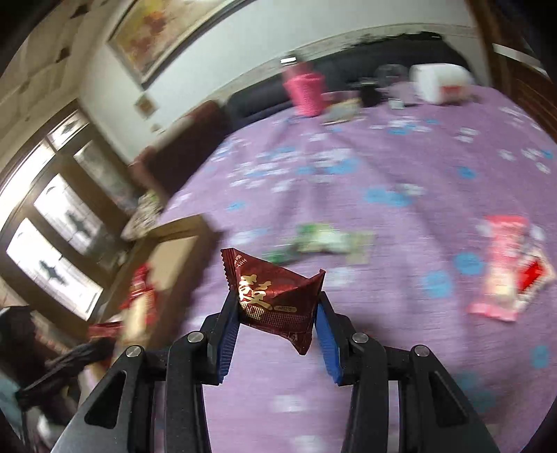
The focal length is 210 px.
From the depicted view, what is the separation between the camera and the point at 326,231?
199 mm

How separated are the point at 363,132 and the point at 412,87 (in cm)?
20.3

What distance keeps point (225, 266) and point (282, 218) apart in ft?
0.488

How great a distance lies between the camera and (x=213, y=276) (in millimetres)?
261

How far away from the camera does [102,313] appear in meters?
0.293

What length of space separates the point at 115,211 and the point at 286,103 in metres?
2.783

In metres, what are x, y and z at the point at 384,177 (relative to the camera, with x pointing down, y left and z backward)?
(-0.071, -0.122, -0.210)

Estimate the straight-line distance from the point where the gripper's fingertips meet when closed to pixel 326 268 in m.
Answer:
0.080

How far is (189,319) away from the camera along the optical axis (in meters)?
0.233

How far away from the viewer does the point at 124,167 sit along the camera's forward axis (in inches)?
100.81

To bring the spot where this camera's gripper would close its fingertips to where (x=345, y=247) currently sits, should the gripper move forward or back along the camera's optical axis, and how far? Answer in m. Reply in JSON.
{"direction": "forward", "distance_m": 0.058}

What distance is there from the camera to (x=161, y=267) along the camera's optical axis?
34.3 cm

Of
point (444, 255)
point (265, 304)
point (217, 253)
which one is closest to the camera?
point (265, 304)

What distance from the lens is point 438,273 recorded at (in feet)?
0.435

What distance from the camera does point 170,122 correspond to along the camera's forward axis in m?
1.945

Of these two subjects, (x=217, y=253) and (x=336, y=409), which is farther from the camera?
(x=217, y=253)

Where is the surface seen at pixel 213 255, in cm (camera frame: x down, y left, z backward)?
(2.0, 8.7, -29.0)

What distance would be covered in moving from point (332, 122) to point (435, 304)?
396mm

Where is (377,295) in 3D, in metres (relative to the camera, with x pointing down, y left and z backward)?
(0.044, -0.082, -0.153)

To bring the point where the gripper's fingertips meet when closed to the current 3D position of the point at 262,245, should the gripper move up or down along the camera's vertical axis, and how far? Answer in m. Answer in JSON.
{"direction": "up", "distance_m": 0.031}

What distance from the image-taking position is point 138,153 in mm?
2515

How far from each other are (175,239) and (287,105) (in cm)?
131.7

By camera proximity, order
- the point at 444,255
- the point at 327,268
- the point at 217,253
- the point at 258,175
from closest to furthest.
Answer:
the point at 444,255 → the point at 327,268 → the point at 217,253 → the point at 258,175

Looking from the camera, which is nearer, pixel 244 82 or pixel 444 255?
pixel 444 255

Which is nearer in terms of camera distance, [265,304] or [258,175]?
[265,304]

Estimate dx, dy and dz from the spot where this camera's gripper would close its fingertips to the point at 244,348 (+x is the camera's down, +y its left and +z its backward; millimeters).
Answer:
(63, 29, -49)

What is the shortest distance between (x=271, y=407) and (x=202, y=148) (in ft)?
5.622
